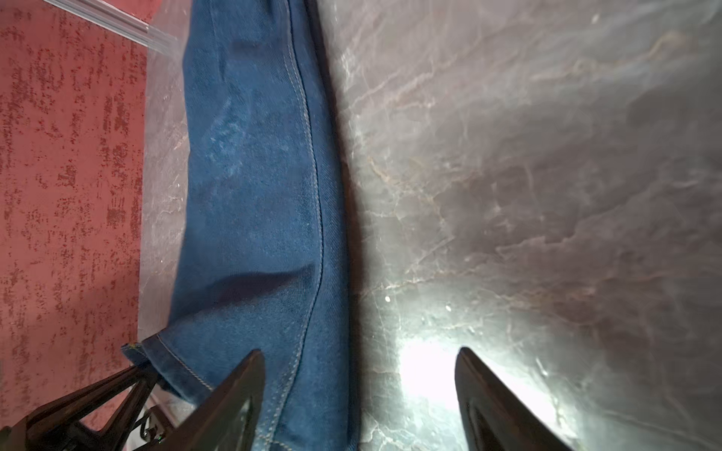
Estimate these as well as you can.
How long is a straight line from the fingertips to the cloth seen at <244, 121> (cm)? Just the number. 21.2
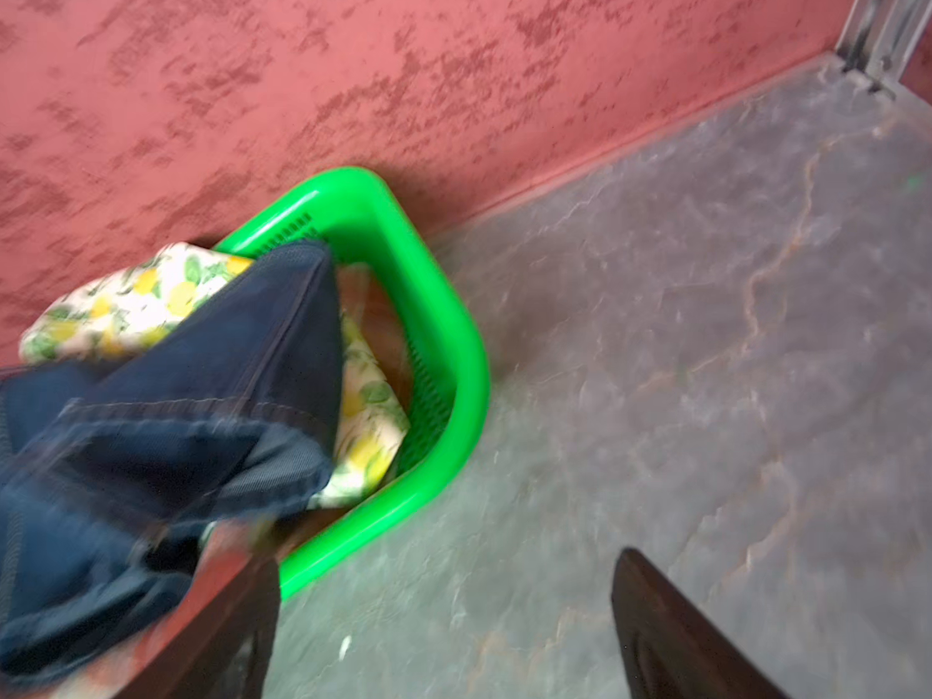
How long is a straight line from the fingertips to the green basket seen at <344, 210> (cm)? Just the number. 30.0
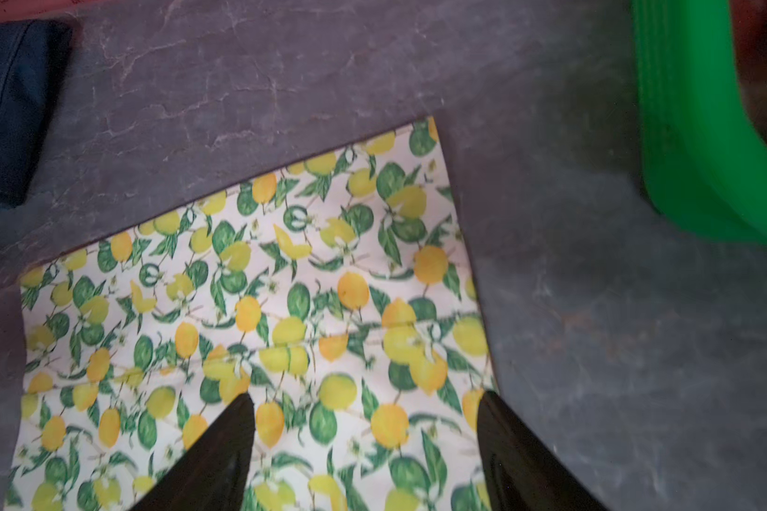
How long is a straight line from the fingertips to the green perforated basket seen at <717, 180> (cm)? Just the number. 13.4
